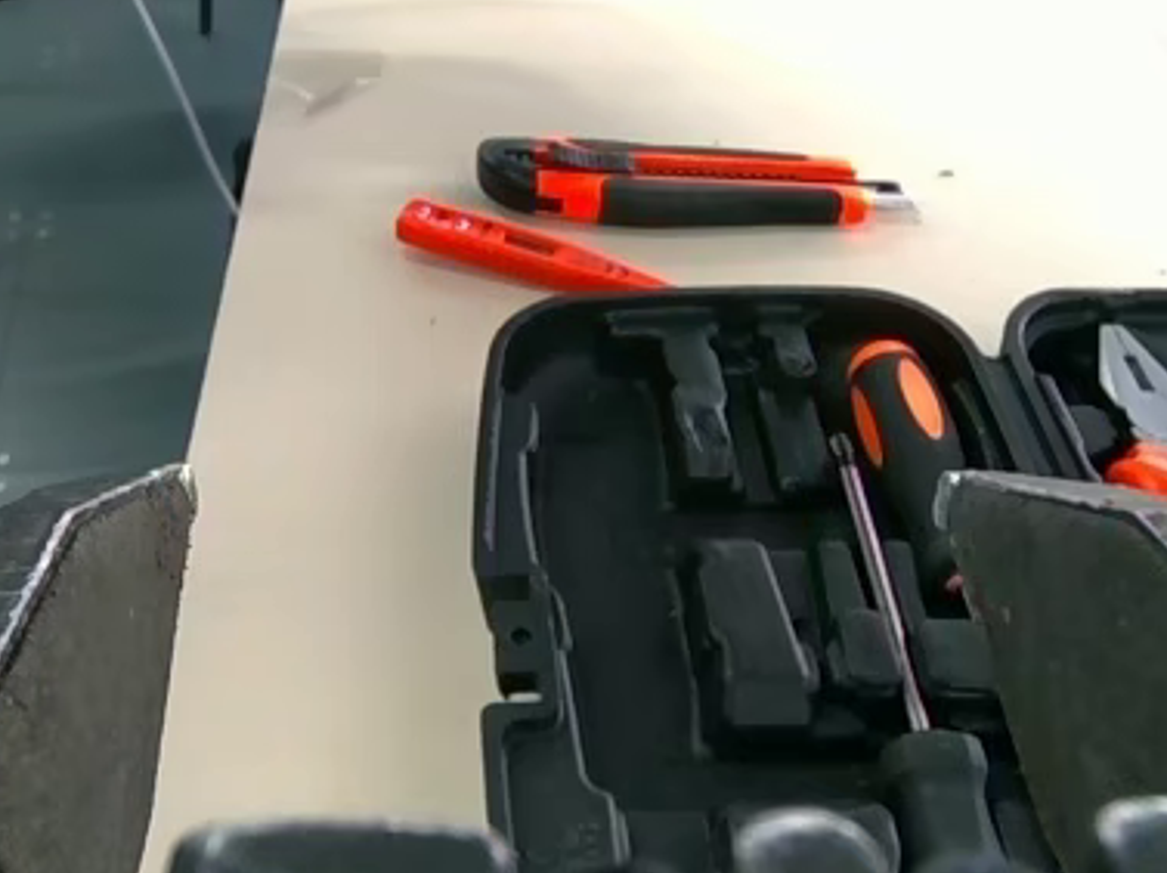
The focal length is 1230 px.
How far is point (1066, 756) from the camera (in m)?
0.083
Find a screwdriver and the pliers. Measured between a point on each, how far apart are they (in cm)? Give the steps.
Screwdriver: at (908, 431), depth ≈ 32.2 cm
Pliers: at (583, 181), depth ≈ 41.2 cm
Gap across the image ≈ 11.8 cm
Depth gap = 41.2 − 32.2 = 9.0 cm
Total distance = √(gap across the image² + depth gap²) = √(11.8² + 9.0²) = 14.8 cm
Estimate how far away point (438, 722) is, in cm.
28.5
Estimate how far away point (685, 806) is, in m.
0.261
